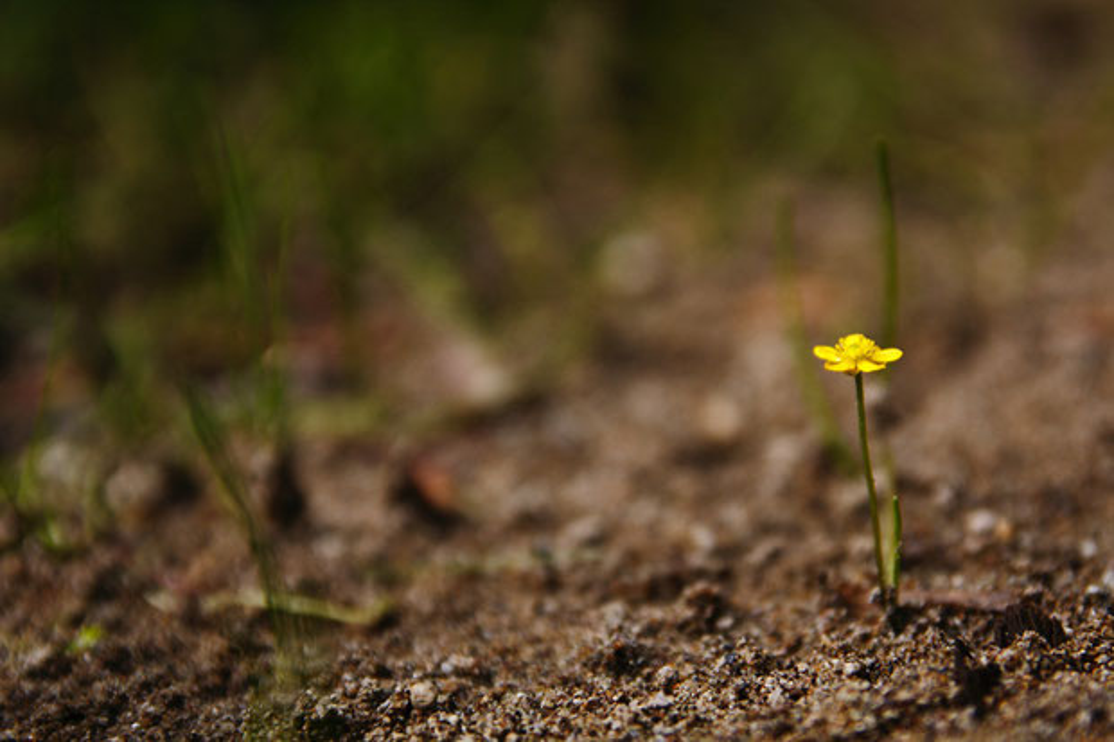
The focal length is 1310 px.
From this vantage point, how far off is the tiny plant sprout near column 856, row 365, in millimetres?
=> 176 mm
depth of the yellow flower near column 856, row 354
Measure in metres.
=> 0.178 m
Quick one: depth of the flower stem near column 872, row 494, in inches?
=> 6.9 in
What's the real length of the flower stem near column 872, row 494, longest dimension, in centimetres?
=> 3.2 cm
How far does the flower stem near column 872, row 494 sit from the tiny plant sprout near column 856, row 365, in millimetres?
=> 17 mm
